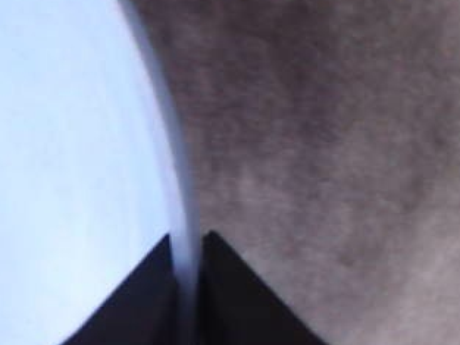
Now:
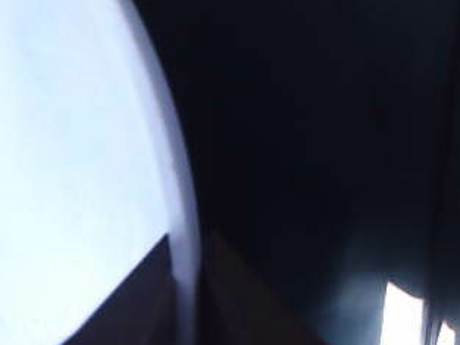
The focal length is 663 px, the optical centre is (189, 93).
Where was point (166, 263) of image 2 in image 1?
on the gripper
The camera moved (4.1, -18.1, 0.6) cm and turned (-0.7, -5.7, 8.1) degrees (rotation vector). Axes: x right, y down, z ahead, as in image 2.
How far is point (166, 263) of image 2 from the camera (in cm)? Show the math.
In image 1: it moves with the camera, so can't triangulate
Depth ~ 10.8 cm
